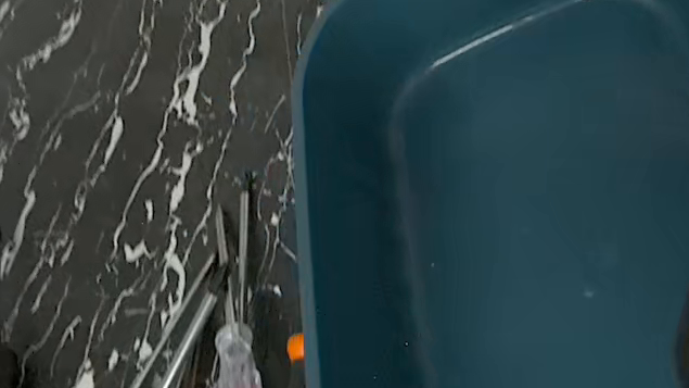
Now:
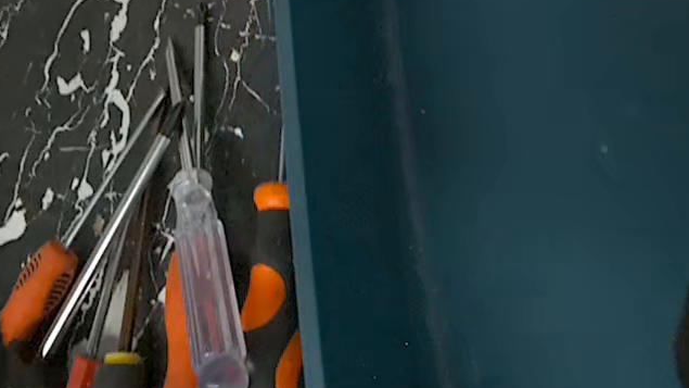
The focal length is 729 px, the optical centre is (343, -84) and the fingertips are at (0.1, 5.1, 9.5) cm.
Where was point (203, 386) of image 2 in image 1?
out of view
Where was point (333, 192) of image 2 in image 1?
[343, 336]
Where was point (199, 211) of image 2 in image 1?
[239, 362]
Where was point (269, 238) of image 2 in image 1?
[299, 387]
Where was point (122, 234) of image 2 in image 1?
out of view
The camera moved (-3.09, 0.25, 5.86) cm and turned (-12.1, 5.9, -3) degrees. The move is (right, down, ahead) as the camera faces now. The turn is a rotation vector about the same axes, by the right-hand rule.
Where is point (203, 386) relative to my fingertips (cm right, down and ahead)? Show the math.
In image 1: out of view, so can't triangulate
Depth by eye ≈ 23.4 cm
Right of the camera ≈ -4.5 cm
Down from the camera ≈ 14.0 cm
From the fingertips = (right, down, depth) − fingertips = (-4.5, 14.0, 23.4) − (0.1, 5.1, 9.5) = (-4.6, 8.9, 13.9) cm
Between the fingers? no
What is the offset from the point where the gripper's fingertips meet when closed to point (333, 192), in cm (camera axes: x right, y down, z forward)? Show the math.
In image 1: (343, 336)
Lens distortion: small
Without the rotation = (343, 336) rotated by (12.1, -5.9, 3) degrees = (254, 150)
Disparity in x = 254 − 333 = -79 px
Pixels from centre = 254 − 343 = -89 px
Depth = (focal length × move right − pixels from centre × move ahead) ÷ disparity = (729 × (-3.09) − (-89) × 5.86) ÷ (-79) = (-2252.61 − (-521.54)) ÷ (-79) = -1731.07 ÷ (-79) = 21.9 cm
Right of the camera ≈ -0.3 cm
Down from the camera ≈ 7.7 cm
From the fingertips = (right, down, depth) − fingertips = (-0.3, 7.7, 21.9) − (0.1, 5.1, 9.5) = (-0.4, 2.6, 12.4) cm
Between the fingers? no
